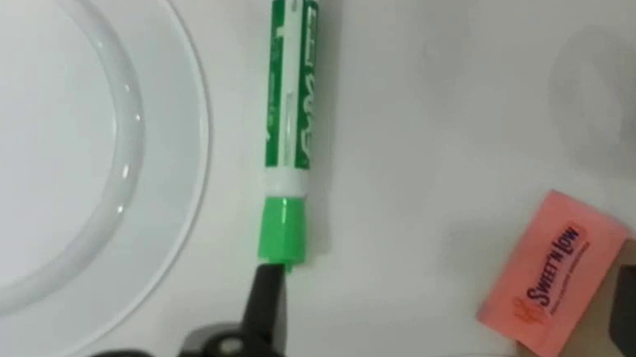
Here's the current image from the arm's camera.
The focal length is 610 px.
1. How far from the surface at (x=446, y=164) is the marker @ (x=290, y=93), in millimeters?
68 mm.
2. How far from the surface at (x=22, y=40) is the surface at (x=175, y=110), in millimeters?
59 mm.
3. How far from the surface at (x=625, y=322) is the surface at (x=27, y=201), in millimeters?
199 mm.
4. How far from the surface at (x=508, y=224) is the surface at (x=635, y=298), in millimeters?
98 mm.
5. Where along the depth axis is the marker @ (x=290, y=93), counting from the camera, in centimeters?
22.6 cm.
